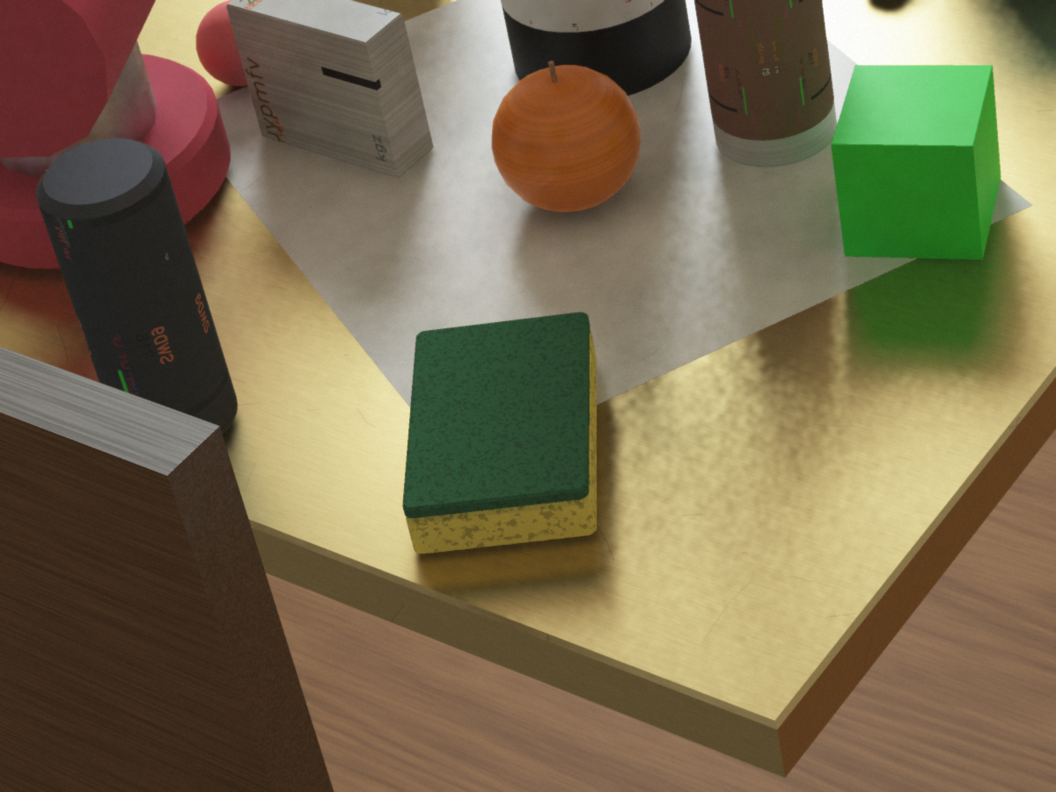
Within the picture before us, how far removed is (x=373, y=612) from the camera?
1137mm

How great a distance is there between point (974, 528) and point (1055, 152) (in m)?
0.220

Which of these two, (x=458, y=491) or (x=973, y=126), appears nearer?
(x=458, y=491)

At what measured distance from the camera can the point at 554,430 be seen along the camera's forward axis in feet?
3.686

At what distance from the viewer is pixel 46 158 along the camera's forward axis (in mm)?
1305

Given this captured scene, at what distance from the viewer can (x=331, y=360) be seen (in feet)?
4.025

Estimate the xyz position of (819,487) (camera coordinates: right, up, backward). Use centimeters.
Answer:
(11.5, -3.6, -111.1)

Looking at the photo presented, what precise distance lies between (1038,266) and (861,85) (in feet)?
0.357

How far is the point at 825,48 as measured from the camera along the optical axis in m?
1.263

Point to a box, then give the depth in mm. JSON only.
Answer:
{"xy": [333, 80], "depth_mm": 1308}

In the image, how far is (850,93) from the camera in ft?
3.970

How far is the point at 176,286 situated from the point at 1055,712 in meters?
1.107

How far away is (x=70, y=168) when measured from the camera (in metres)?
1.131

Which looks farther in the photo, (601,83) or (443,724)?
(443,724)

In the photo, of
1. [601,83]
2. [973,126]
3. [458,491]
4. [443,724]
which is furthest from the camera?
[443,724]

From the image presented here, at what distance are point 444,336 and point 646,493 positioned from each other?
0.389 feet

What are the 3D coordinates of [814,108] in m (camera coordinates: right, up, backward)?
(0.129, 0.129, -1.269)

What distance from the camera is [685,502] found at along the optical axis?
111.8 centimetres

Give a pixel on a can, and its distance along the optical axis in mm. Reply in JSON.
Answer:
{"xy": [135, 278], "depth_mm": 1129}
